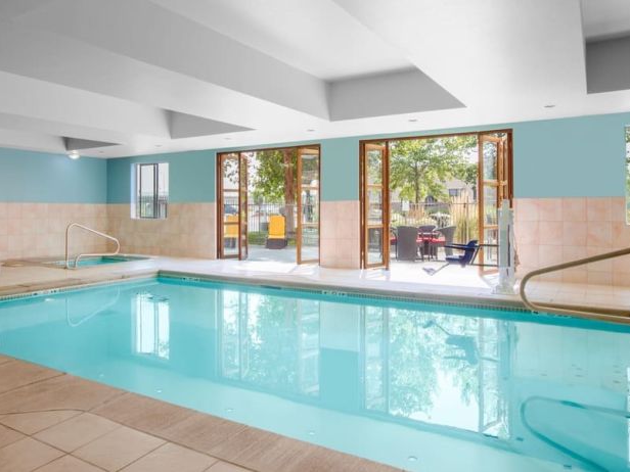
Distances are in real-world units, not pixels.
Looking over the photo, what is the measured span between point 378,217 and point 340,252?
2.94 ft

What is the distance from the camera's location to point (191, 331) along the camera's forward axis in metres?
4.98

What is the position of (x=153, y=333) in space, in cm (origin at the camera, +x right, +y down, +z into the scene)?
(-156, 95, 489)

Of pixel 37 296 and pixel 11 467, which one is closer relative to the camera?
pixel 11 467

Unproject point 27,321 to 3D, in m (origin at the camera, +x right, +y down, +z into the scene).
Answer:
(-3.02, 0.90, 5.23)

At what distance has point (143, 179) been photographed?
11374mm

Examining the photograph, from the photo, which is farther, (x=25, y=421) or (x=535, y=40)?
(x=535, y=40)

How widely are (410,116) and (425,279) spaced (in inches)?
90.6

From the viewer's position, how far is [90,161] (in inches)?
446

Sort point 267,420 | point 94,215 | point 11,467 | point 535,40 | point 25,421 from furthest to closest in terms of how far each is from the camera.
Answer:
point 94,215 → point 535,40 → point 267,420 → point 25,421 → point 11,467

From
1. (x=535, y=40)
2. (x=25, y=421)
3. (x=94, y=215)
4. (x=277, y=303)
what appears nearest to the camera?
(x=25, y=421)

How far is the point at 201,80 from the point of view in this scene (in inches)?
183

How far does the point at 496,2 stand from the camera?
325cm

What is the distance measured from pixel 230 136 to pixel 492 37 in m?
5.10

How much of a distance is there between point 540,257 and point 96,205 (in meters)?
9.21

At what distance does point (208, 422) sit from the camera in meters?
2.37

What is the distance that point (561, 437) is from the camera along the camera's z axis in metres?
2.78

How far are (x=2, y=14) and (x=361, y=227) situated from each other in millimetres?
6201

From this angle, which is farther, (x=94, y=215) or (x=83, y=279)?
(x=94, y=215)

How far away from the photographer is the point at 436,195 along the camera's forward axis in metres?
17.5

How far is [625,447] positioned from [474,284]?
424cm

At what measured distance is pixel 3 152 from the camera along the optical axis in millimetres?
9698

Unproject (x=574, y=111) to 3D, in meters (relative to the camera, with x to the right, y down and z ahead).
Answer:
(3.24, -1.56, 6.55)
